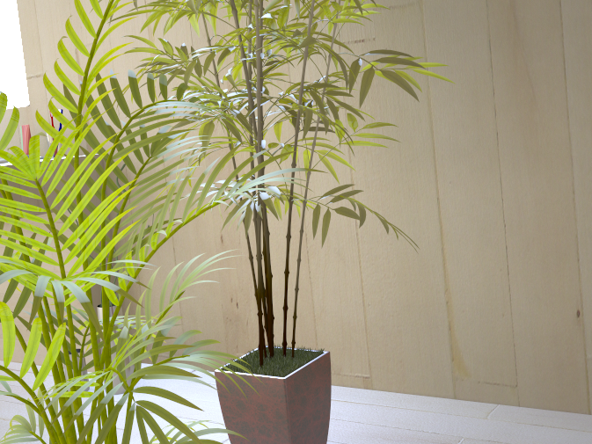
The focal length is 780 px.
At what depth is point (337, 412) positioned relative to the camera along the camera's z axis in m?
2.22

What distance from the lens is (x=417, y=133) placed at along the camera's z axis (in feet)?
7.07

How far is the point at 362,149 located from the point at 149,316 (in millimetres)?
1063

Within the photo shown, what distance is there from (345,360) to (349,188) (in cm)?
53

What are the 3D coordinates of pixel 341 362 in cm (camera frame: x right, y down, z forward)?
(14, 43, 241)

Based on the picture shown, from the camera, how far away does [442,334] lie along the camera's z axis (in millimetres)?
2217

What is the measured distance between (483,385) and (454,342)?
14 centimetres

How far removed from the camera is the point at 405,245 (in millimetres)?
2233

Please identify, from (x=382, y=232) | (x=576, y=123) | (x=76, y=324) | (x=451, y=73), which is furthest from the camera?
(x=76, y=324)

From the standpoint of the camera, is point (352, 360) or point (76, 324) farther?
point (76, 324)

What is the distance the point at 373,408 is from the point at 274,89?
0.99 meters

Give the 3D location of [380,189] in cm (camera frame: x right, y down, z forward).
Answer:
(24, -9, 224)

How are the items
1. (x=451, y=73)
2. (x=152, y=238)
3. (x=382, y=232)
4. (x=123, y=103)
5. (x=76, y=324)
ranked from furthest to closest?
(x=76, y=324)
(x=382, y=232)
(x=451, y=73)
(x=123, y=103)
(x=152, y=238)

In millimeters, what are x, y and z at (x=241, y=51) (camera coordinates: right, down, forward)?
(-122, -382, 1725)

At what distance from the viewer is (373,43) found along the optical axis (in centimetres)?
218

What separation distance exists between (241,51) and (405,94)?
23.8 inches

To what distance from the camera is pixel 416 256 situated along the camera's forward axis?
87.3 inches

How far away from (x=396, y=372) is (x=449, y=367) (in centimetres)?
17

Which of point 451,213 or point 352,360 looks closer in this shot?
point 451,213

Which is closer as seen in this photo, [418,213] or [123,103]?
[123,103]

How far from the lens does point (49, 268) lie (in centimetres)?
287

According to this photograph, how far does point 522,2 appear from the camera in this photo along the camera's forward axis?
1.94 metres

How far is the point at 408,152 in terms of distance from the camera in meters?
2.18
